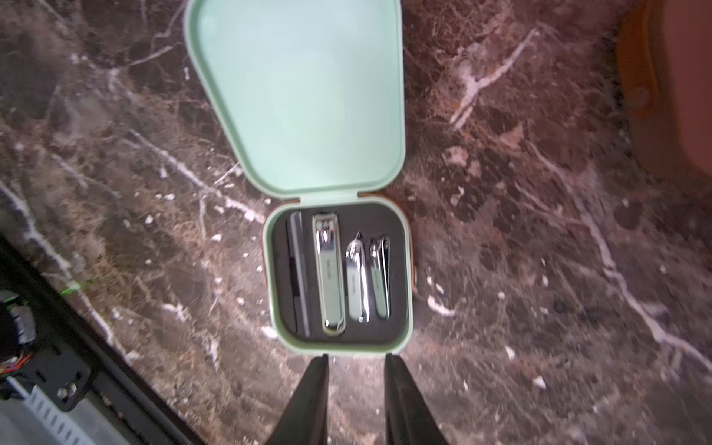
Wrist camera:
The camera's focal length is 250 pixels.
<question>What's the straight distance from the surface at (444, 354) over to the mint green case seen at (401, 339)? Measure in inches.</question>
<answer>1.6 inches</answer>
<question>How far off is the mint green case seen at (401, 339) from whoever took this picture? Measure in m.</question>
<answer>0.176 meters</answer>
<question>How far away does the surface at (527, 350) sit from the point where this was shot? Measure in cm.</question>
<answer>17.9 centimeters</answer>
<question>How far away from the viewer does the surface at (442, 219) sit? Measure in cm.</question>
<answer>17.9 centimeters</answer>
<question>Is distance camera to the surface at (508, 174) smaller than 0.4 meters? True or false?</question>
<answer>True</answer>
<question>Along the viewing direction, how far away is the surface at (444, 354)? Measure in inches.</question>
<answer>7.5 inches</answer>
